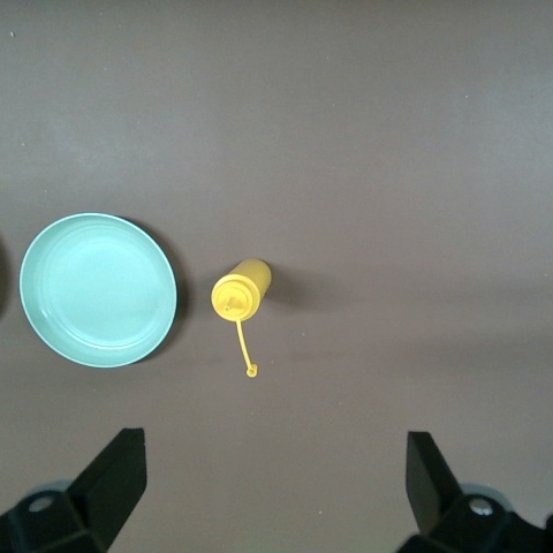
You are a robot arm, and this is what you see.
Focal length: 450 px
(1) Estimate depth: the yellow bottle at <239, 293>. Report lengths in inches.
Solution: 16.7 in
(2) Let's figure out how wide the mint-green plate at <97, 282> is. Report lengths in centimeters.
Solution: 19.8 cm
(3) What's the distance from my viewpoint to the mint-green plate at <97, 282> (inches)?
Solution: 22.6 in
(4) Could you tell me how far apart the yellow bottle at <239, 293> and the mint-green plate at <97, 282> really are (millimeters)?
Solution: 256 mm
